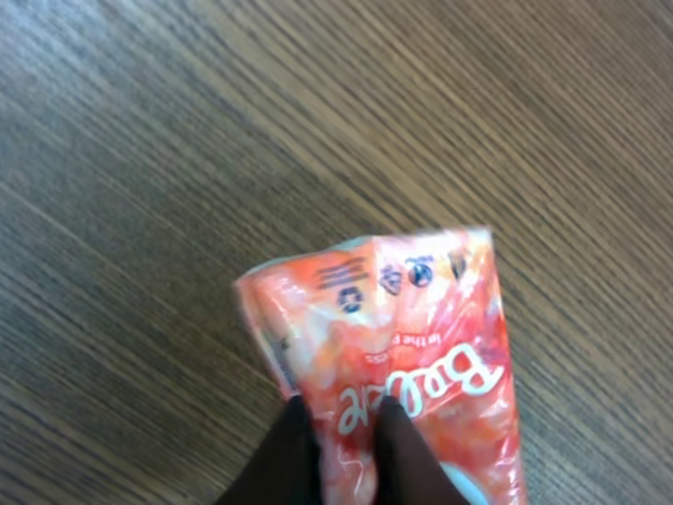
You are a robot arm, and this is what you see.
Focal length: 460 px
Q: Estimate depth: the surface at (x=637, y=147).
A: 12.9 centimetres
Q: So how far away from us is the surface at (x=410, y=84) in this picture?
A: 11.5 centimetres
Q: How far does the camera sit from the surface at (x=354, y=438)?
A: 8.3 centimetres
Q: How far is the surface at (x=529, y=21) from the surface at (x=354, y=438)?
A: 11.6 centimetres
